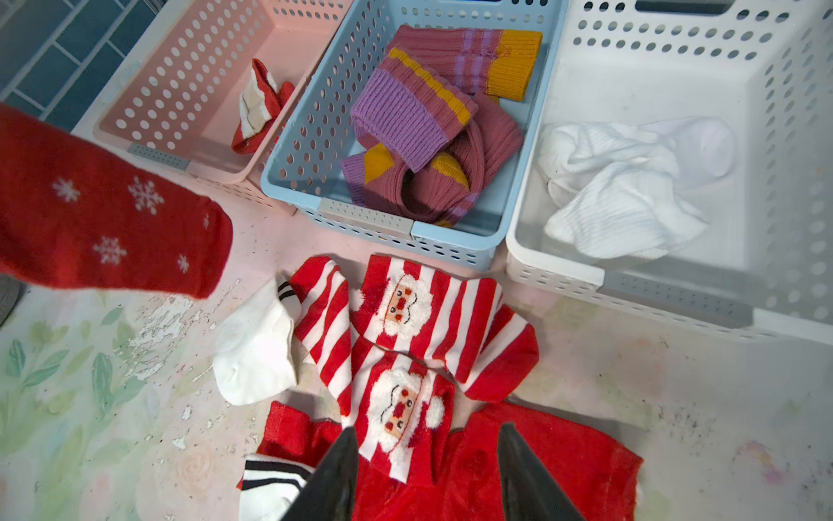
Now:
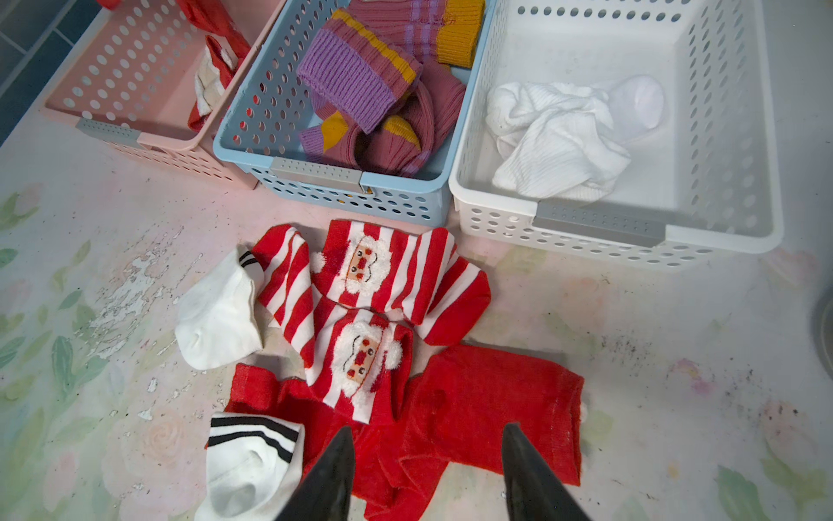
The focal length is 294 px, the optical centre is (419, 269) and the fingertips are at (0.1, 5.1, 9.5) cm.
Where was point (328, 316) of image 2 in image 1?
[365, 358]
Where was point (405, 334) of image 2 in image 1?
[447, 389]
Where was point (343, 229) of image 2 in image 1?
[383, 265]
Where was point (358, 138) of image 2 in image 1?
[405, 176]
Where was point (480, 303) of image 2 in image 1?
[528, 361]
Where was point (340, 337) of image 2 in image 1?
[377, 382]
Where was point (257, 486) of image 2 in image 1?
out of view
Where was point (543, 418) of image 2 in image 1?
[595, 497]
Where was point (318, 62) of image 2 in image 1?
[373, 103]
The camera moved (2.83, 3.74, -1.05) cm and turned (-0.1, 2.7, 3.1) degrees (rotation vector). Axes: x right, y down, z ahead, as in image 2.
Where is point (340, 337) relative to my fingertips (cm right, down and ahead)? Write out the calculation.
Match in image 1: (377, 382)
Lens distortion: small
With the camera's turn undone = (377, 382) rotated by (0.1, -2.7, -3.1) degrees = (369, 385)
Parallax in y = 385 - 337 = 48 px
Pixels from centre = 385 - 269 = 116 px
Depth = (focal length × move down - pixels from centre × move ahead) / parallax = (294 × 3.74 - 116 × (-1.05)) / 48 = (1099.56 - (-121.8)) / 48 = 1221.36 / 48 = 25.4 cm
Right of the camera ≈ -6.9 cm
Down from the camera ≈ 5.4 cm
Offset = (right, down, depth) - fingertips = (-6.9, 5.4, 25.4) - (0.1, 5.1, 9.5) = (-7.0, 0.3, 15.9) cm
Would closing now pinch that exact spot? no
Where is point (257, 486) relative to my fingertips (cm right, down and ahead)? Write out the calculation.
Match in image 1: out of view, so can't triangulate
Depth ≈ 23.1 cm
Right of the camera ≈ -12.8 cm
Down from the camera ≈ 15.9 cm
Offset = (right, down, depth) - fingertips = (-12.8, 15.9, 23.1) - (0.1, 5.1, 9.5) = (-12.9, 10.8, 13.6) cm
Would closing now pinch that exact spot? no
